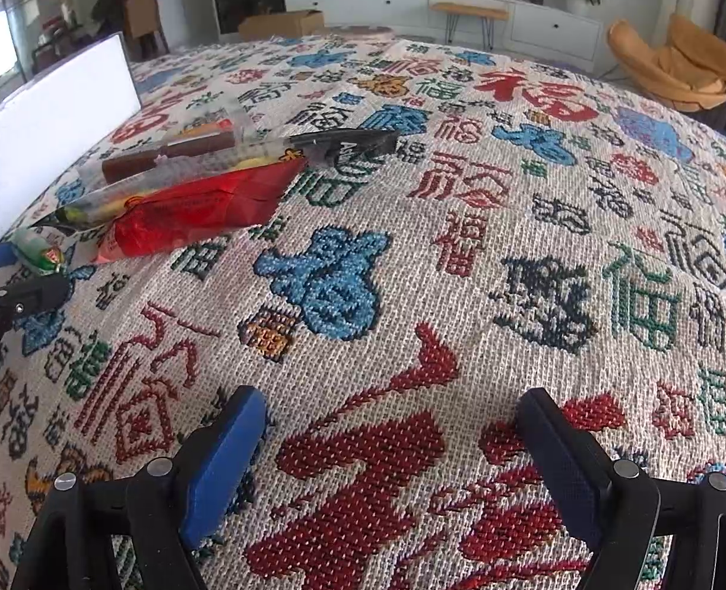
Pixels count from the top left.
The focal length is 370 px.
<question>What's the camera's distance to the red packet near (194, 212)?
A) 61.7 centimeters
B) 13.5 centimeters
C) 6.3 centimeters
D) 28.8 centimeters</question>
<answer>B</answer>
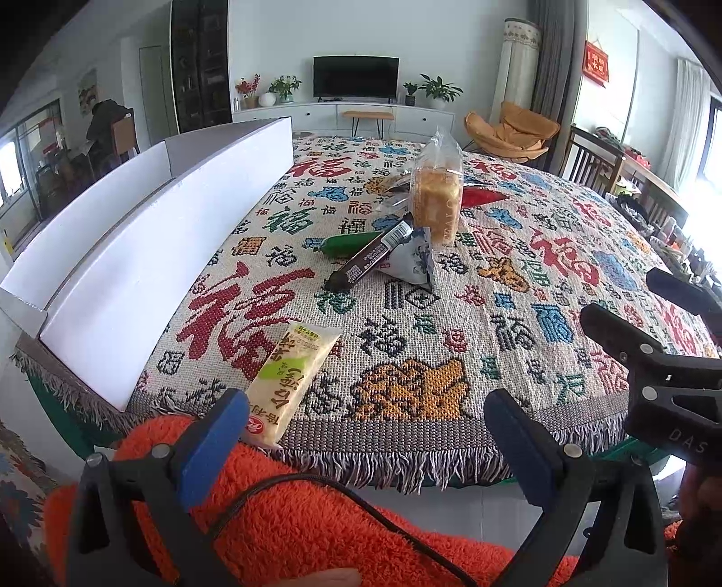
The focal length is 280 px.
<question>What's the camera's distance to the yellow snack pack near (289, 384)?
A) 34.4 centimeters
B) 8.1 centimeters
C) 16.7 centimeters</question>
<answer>C</answer>
